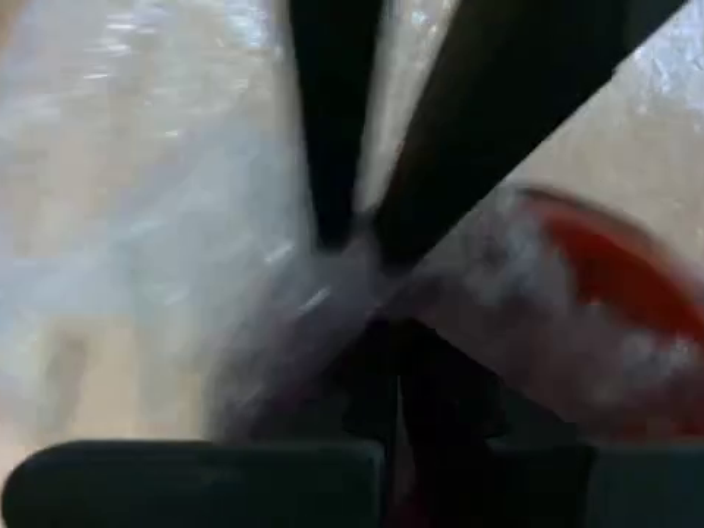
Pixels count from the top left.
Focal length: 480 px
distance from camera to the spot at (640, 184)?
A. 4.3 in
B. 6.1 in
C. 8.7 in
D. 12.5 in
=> B. 6.1 in
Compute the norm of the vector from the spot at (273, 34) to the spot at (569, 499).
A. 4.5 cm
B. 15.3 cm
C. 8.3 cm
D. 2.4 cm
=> B. 15.3 cm
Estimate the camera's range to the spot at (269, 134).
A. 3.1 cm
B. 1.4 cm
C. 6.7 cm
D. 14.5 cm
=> D. 14.5 cm
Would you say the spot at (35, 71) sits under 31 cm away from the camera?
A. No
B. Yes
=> B. Yes
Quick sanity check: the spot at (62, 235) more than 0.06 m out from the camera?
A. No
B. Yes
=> B. Yes
